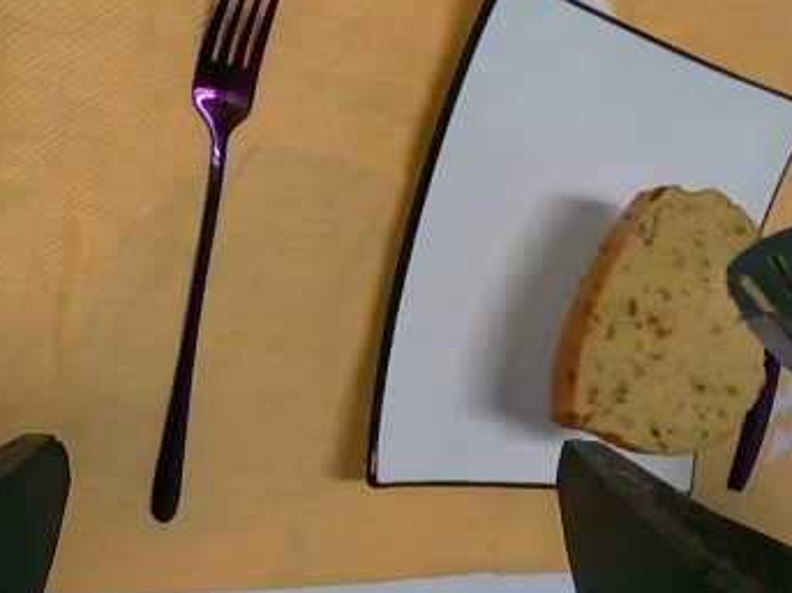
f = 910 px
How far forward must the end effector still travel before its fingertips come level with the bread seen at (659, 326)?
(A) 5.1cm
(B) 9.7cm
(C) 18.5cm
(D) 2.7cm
C
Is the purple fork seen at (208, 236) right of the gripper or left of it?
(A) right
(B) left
B
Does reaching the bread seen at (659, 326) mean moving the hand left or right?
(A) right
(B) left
A
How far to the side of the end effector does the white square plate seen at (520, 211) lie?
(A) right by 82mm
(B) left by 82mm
A
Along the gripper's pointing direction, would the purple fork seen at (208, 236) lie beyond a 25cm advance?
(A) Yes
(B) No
B
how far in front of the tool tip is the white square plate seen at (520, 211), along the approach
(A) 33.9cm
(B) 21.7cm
B
